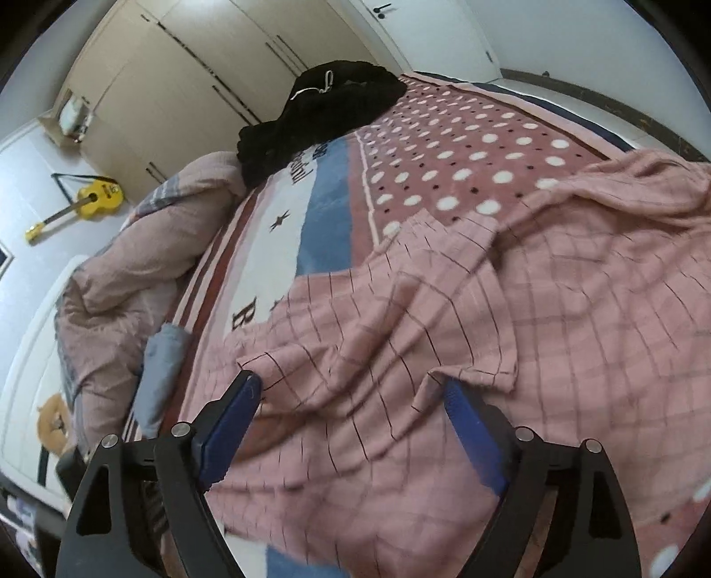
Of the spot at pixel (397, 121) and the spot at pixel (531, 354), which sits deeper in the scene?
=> the spot at pixel (397, 121)
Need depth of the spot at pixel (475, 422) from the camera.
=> 78 mm
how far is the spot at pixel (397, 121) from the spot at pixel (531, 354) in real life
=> 518 mm
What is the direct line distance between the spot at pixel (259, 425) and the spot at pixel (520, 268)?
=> 174 mm
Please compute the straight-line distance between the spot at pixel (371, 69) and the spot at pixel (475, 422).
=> 812 mm
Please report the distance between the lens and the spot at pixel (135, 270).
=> 598 mm
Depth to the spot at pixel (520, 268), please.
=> 121 mm
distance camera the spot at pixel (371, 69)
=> 536 mm
